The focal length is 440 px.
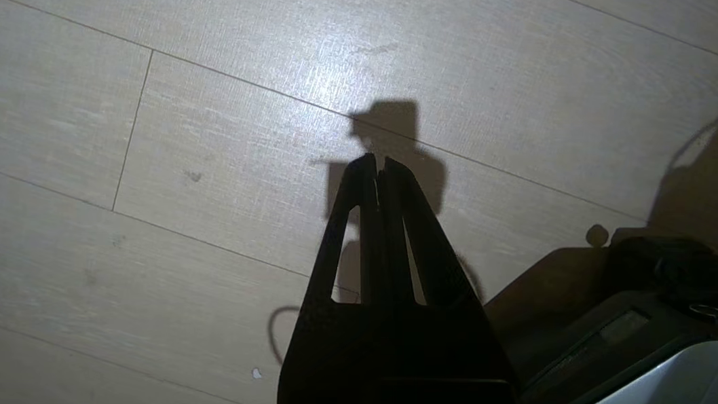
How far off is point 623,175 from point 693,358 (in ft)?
0.898

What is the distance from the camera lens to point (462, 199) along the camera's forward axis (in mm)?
519

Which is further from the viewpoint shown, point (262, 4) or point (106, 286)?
point (106, 286)

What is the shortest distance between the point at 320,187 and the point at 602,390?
0.326 meters

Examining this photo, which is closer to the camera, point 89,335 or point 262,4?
point 262,4

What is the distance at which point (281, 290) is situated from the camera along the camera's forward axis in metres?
0.539

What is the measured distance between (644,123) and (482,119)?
0.182m

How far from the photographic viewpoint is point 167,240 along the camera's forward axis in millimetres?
523

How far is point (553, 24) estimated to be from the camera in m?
0.478

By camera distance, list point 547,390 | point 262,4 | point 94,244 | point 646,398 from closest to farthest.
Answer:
point 646,398 < point 547,390 < point 262,4 < point 94,244

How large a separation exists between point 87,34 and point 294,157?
268 mm

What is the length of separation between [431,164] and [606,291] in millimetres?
267

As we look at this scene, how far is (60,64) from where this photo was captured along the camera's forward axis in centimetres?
47.6

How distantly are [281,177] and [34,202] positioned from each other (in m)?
0.303

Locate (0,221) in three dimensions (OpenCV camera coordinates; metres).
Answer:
(-0.440, 0.024, 0.516)

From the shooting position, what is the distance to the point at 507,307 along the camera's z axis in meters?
0.551

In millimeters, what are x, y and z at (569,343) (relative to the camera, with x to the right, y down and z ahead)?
(169, 114, 363)

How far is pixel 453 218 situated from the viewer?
52.4 centimetres

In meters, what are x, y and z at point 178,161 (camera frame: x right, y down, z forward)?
(-0.211, -0.047, 0.503)

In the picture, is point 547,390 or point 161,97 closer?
point 547,390

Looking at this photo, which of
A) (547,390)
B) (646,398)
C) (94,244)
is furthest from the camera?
(94,244)

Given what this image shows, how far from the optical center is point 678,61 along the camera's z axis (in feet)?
1.607

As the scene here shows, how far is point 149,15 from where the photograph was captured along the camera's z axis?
467 mm
